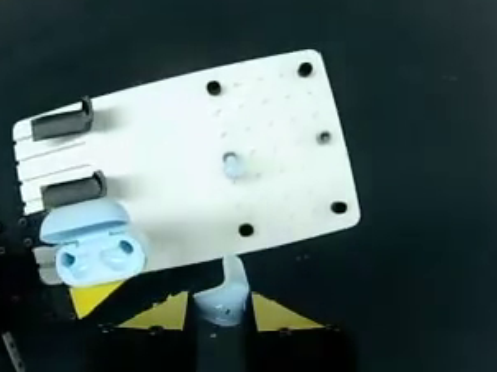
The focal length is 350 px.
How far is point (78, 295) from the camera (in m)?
0.17
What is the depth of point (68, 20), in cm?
30.9
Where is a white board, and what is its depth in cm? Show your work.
Location: (160, 139)
Endpoints: (164, 81), (204, 261)
Span in pixels = sqrt((204 - 164)^2 + (261 - 81)^2) = 184 px
Physical span: about 15.7 cm
Distance = focal length * physical span / span in pixels = 350 * 15.7 / 184 = 29.9 cm
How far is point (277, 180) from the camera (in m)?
0.28
